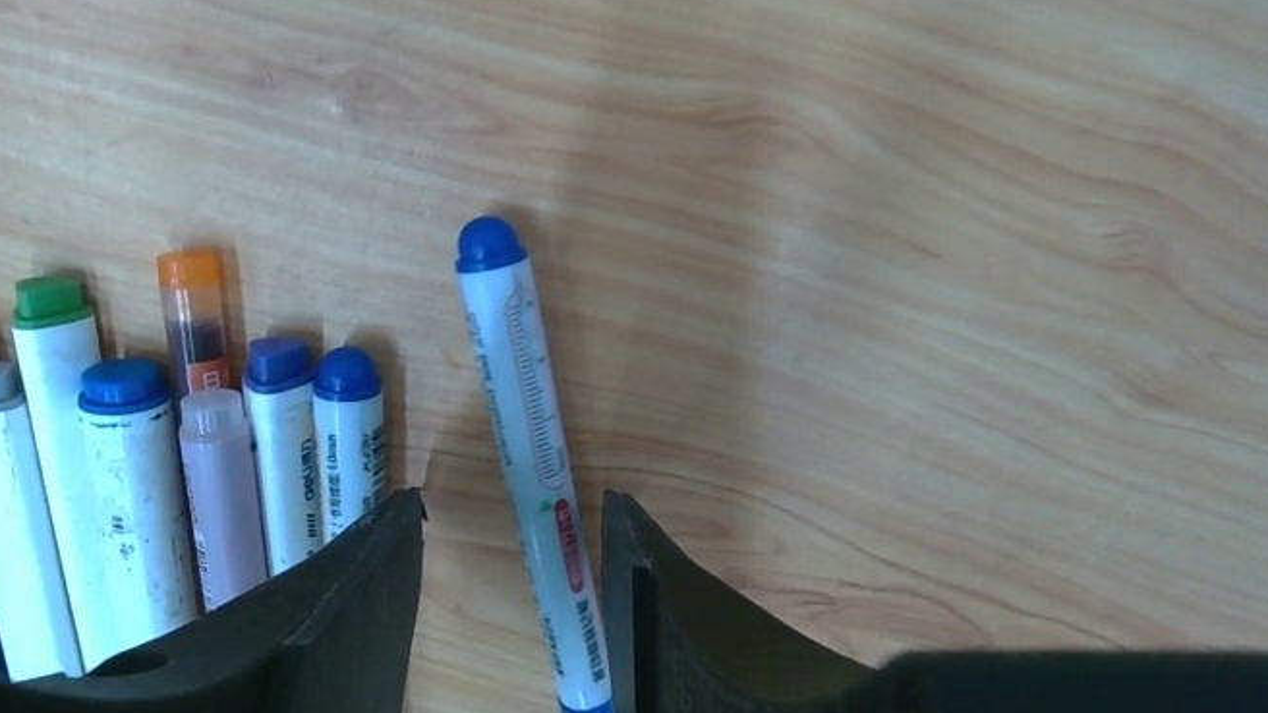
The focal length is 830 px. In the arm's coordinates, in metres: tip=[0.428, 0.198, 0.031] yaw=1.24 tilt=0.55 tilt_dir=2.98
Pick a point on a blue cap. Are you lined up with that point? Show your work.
Blue cap: at (491, 250)
Where the gripper would land: (510, 509)
Gap right in the image ≈ -0.001 m
Gap up in the image ≈ 0.047 m
Image right, in the arm's axes = (cos(yaw), sin(yaw)) = (cos(1.24), sin(1.24)) = (0.325, 0.946)
Image up, in the arm's axes = (-sin(yaw), cos(yaw)) = (-0.946, 0.325)
Move = gap right × image right + gap up × image up = -0.001 × (0.325, 0.946) + 0.047 × (-0.946, 0.325) = (-0.045, 0.014) m
Goal = tip + move = (0.428, 0.198) + (-0.045, 0.014) = (0.383, 0.212) m
Distance to move = √((-0.045)² + 0.014²) = 0.047 m
Lined up (within 0.02 m)? 0.047 ≥ 0.02, so no
